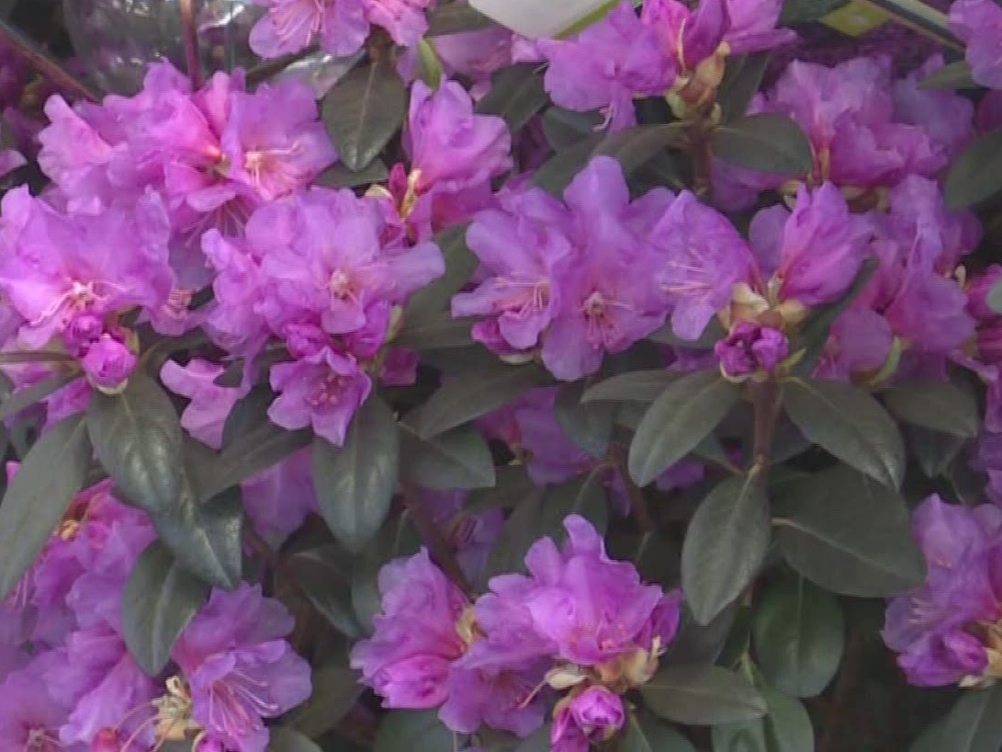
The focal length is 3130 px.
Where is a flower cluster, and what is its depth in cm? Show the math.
Pixel: (520, 643)
Edge pixels: (351, 654), (679, 625)
Size in the image = √((679 − 351)² + (654 − 625)²) = 329 px
Actual size ≈ 7.9 cm
Distance = focal length × actual size / size in the image = 3130 × 7.9 / 329 = 75.2 cm
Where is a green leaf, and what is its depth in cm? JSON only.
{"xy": [37, 502], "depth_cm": 78.0}
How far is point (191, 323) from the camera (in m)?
0.794
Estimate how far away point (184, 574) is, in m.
0.787
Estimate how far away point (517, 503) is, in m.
0.809
